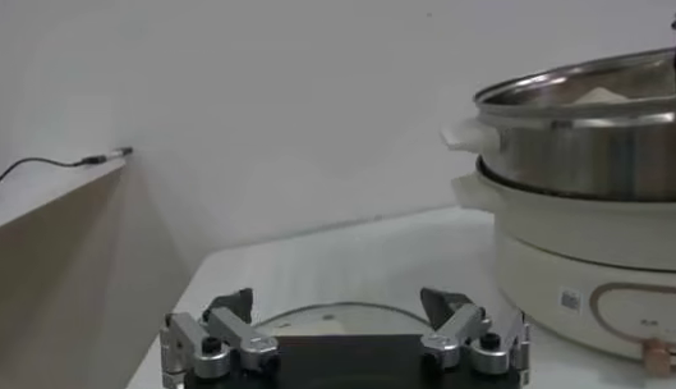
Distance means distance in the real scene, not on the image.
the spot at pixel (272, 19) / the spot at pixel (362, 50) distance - 15 cm
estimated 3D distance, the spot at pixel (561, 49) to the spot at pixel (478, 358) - 69 cm
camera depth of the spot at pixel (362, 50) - 68 cm
